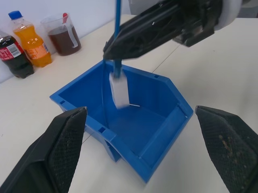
range delta the spot at pixel <158, 17> minus the spot at pixel <223, 131>:
3.8 cm
depth of the spot at pixel <171, 131>:
20.1 cm
the spot at pixel <232, 11>/the spot at pixel <172, 135> closer to camera:
The spot at pixel <232, 11>
lens-to-white coupler at <119, 91> distance:
18.0 cm
